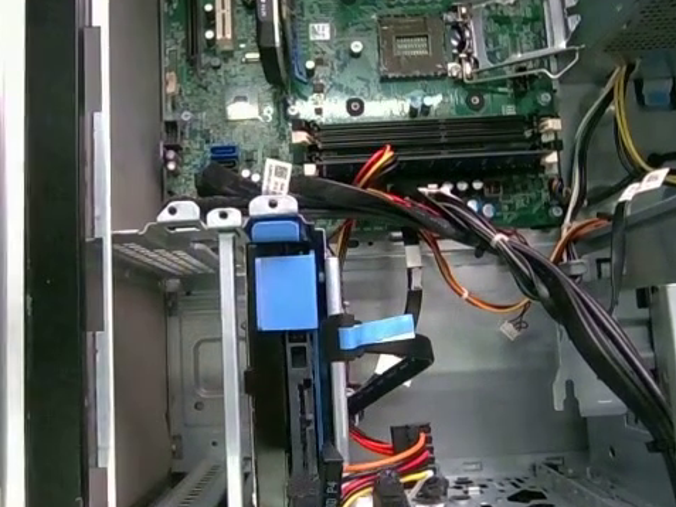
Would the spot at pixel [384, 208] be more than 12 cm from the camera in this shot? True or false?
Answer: true
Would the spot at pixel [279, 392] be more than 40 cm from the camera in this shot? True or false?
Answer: false
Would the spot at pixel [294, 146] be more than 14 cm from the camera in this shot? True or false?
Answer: true
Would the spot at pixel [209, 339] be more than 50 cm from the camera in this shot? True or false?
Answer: false
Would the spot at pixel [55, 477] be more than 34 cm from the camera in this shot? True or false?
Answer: false
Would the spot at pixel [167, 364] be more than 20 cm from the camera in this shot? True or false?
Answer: true
